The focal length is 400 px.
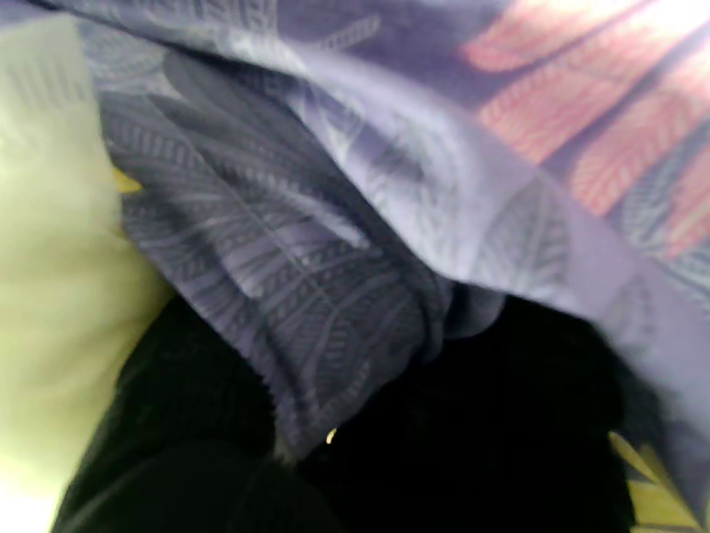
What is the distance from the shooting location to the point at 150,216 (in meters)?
0.09

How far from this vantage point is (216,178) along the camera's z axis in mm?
92

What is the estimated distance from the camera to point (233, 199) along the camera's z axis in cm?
9.2

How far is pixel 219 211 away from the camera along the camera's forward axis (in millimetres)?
91

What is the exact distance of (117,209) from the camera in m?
0.09

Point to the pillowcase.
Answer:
[376, 222]

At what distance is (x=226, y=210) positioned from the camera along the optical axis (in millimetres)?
91

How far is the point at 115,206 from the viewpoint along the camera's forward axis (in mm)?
92
